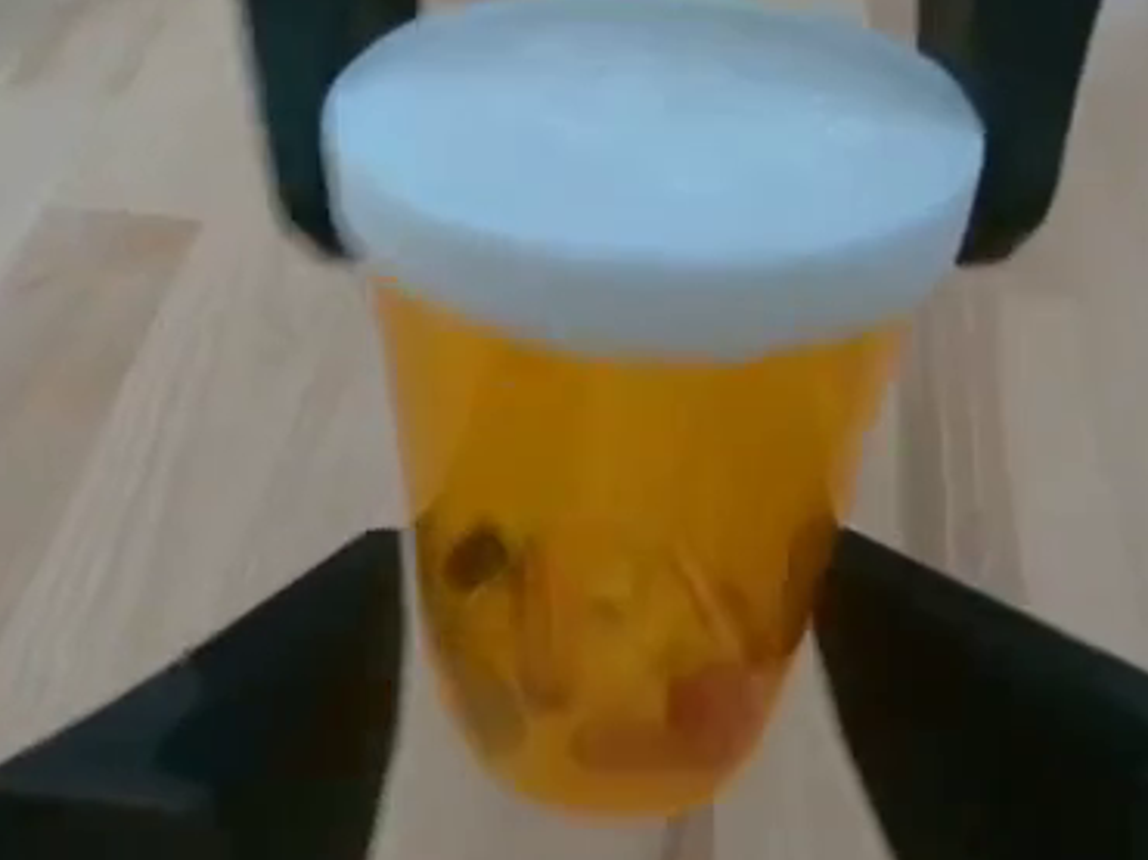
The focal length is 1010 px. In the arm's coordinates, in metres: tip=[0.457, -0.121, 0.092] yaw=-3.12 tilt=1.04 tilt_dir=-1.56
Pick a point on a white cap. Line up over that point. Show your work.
White cap: pixel (656, 172)
Going straight down, the gripper lands at: (615, 578)
Error right in the picture ≈ -0.002 m
Error up in the picture ≈ -0.002 m
Picture right, in the arm's axes = (cos(yaw), sin(yaw)) = (cos(-3.12), sin(-3.12)) = (-1.000, -0.022)
Picture up, in the arm's axes = (-sin(yaw), cos(yaw)) = (0.022, -1.000)
Move = error right · picture right + error up · picture up = -0.002 · (-1.000, -0.022) + (-0.002) · (0.022, -1.000) = (0.002, 0.002) m
Target = tip + move = (0.457, -0.121) + (0.002, 0.002) = (0.459, -0.119) m
Distance to move = √(0.002² + 0.002²) = 0.003 m
Lined up before the move (within 0.02 m)? 0.003 < 0.02, so yes
